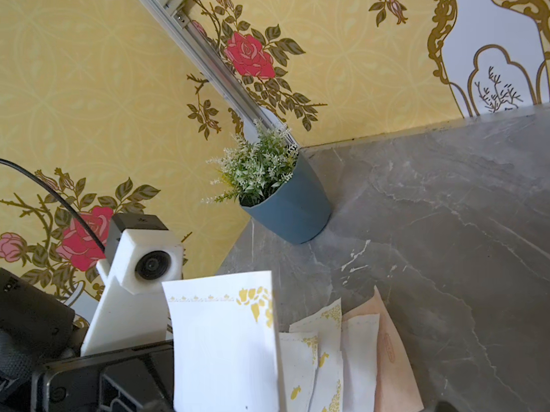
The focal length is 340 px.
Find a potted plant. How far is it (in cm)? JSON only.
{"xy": [267, 177], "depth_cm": 51.8}
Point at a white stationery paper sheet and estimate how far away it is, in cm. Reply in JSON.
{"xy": [227, 405], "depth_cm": 14.9}
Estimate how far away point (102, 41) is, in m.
0.65
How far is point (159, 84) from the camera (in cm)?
72.0
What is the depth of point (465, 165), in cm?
48.0
